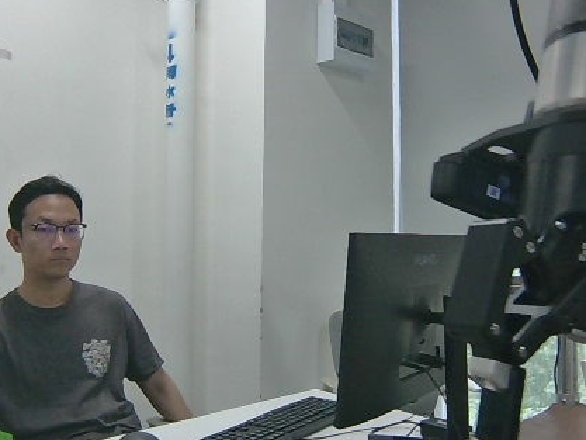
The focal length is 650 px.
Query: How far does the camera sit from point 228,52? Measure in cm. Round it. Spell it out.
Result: two hundred fifty-five centimetres
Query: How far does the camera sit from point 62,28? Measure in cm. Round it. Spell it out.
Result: two hundred forty-three centimetres
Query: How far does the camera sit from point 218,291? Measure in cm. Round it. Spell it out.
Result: two hundred fifty-six centimetres
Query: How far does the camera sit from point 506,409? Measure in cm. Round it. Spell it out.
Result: thirty-one centimetres
